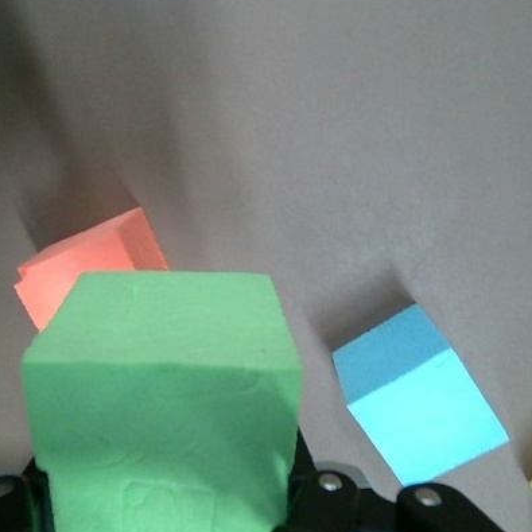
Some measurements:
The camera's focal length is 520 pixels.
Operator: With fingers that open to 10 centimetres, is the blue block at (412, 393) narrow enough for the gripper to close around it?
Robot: yes
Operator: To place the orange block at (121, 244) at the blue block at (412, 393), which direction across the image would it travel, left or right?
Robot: right
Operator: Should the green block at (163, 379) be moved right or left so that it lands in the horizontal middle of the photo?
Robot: right
